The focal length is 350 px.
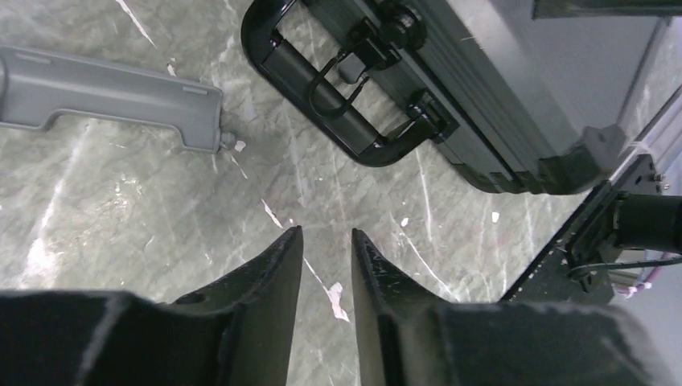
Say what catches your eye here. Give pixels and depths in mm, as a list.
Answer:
- loose grey handle (112, 92): 186 mm

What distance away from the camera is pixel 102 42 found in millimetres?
190

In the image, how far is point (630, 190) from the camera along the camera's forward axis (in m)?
0.418

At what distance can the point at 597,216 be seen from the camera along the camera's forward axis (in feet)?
1.265

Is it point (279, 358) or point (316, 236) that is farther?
point (316, 236)

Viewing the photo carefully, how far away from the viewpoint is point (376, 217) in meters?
0.273

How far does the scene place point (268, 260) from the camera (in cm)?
10.4

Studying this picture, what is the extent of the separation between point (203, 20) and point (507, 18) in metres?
0.176

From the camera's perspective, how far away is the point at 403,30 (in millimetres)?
193

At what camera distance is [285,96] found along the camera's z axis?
22.8 centimetres

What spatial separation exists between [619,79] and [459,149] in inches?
4.51

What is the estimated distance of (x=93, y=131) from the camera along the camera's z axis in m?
0.190

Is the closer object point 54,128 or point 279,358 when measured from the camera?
point 279,358

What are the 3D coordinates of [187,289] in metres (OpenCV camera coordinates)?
(-0.094, 0.059, 0.214)

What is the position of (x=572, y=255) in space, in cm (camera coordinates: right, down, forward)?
(25.2, 6.5, 37.4)

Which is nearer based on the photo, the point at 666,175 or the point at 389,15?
the point at 389,15

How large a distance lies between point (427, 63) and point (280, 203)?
5.13 inches

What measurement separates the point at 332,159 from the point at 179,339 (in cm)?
21.7
